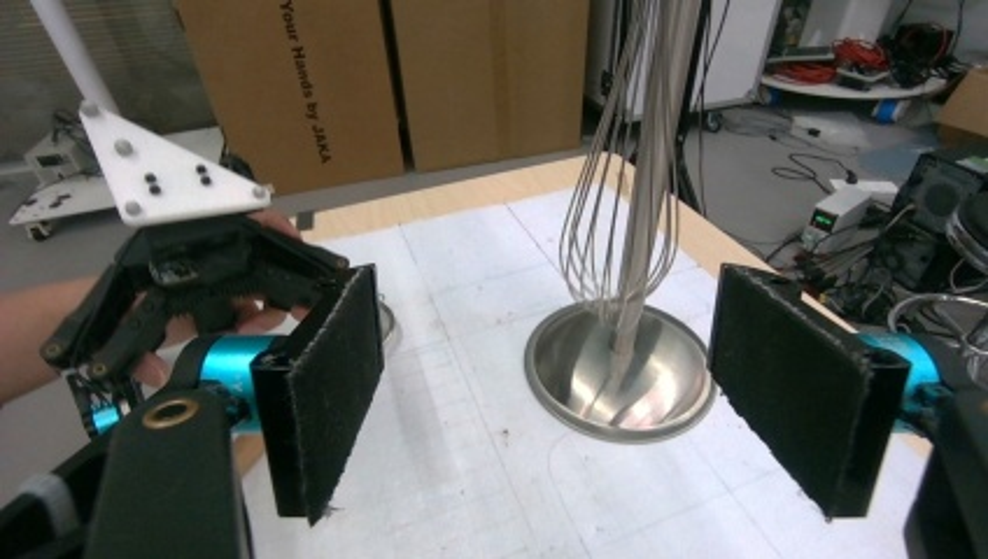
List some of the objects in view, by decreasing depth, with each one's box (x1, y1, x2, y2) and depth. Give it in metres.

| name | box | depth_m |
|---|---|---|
| red cable coil | [774, 63, 837, 84] | 2.316 |
| red cable coil | [832, 40, 888, 70] | 2.221 |
| brown cardboard box | [389, 0, 590, 170] | 1.893 |
| brown cardboard box | [177, 0, 403, 193] | 1.738 |
| white power adapter | [802, 186, 871, 254] | 1.416 |
| black electronic device | [871, 219, 976, 293] | 1.331 |
| black electronic device | [892, 144, 988, 233] | 1.238 |
| stainless steel bowl | [377, 298, 398, 354] | 0.444 |
| metal whisk | [527, 0, 713, 440] | 0.389 |
| stainless steel bowl | [524, 305, 715, 443] | 0.371 |

